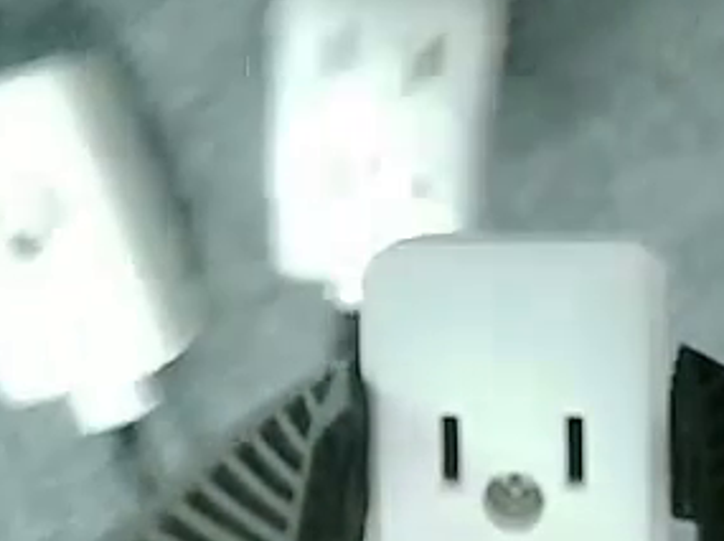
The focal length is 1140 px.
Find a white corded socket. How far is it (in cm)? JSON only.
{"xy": [384, 34], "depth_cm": 16.2}
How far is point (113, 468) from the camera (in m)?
0.215
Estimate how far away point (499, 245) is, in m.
0.116
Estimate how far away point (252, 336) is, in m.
0.205
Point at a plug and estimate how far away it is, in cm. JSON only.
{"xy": [21, 173], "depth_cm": 16.9}
